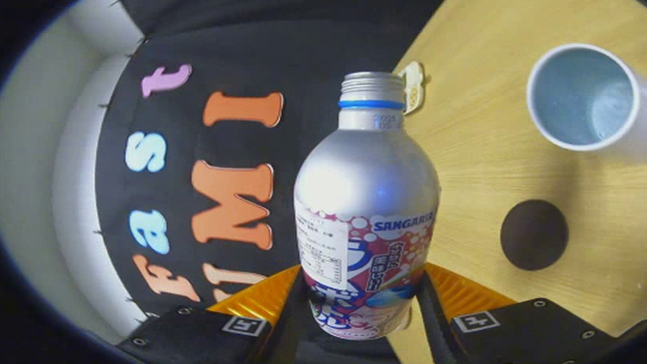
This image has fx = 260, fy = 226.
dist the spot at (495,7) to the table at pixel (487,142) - 7.0 in
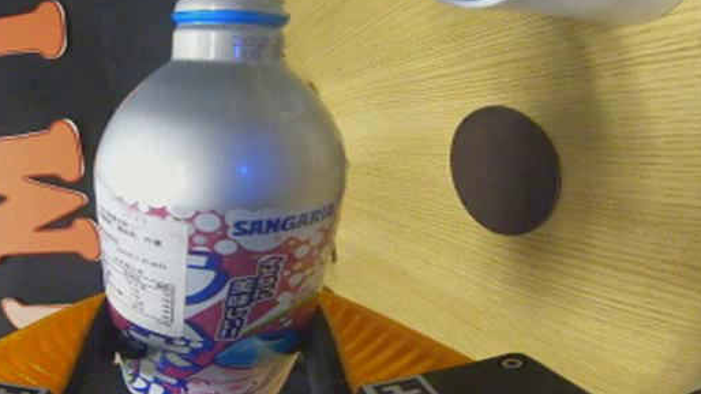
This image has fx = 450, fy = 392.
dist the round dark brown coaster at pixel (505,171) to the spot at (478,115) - 1.5 in
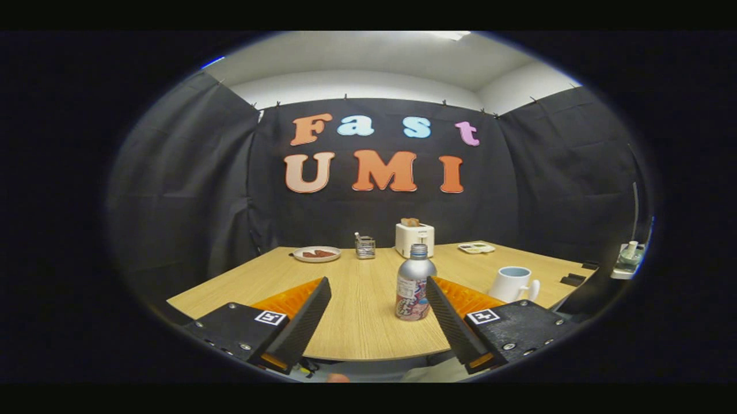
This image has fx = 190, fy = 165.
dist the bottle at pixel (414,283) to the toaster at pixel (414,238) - 17.1 in
